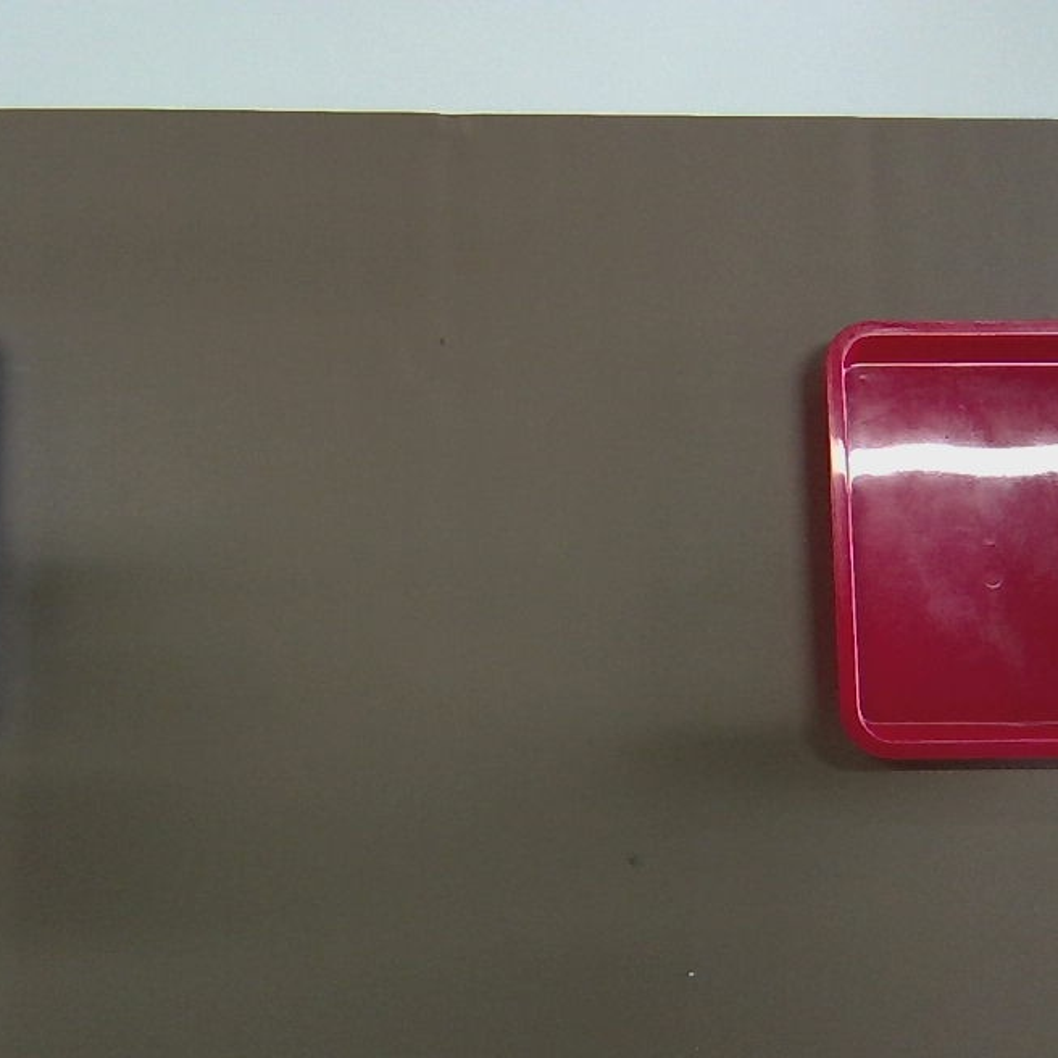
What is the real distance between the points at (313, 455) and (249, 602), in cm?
12.6
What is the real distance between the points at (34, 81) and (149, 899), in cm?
66.3
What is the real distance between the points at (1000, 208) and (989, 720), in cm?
40.8
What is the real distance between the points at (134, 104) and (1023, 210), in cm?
72.1
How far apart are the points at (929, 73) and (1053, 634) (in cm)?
46.8
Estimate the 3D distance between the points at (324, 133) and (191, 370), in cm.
22.1
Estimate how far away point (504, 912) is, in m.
0.830
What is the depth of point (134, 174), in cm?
88.9
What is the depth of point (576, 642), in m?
0.848
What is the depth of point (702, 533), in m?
0.859
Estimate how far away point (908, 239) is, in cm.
88.7
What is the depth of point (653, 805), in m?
0.840
